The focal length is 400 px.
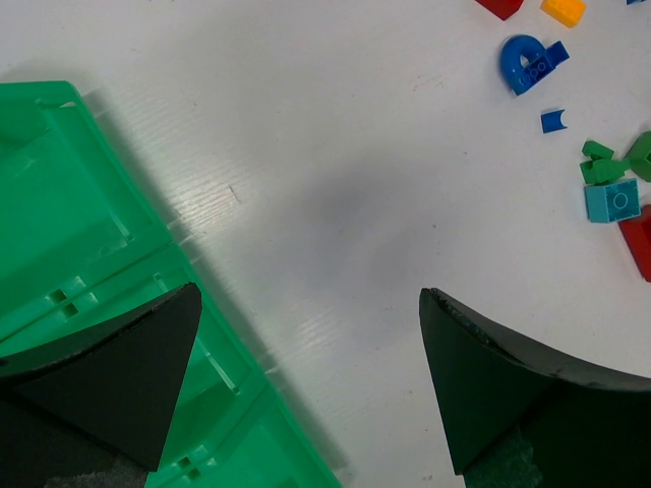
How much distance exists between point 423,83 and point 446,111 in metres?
0.028

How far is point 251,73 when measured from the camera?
0.293 meters

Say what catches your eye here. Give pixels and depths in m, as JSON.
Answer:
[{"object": "green tray", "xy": [61, 203], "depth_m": 0.281}]

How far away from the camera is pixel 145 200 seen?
263 millimetres

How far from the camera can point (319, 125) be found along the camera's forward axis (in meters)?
0.304

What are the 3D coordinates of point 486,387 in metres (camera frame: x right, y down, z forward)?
(0.037, 0.032, 0.091)

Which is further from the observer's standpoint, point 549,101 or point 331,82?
point 549,101

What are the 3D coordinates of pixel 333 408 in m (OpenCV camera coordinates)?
(0.007, 0.134, 0.330)

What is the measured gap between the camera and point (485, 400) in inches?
3.60

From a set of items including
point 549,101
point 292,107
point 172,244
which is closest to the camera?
point 172,244

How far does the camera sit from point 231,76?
0.291m

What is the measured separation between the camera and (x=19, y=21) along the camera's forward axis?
267 mm

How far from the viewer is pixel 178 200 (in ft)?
0.966

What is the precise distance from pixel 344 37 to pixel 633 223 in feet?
0.947

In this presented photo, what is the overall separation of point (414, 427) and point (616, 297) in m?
0.220

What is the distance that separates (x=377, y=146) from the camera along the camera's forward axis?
0.312 metres

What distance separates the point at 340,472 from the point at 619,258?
1.027ft

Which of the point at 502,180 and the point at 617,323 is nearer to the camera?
the point at 502,180
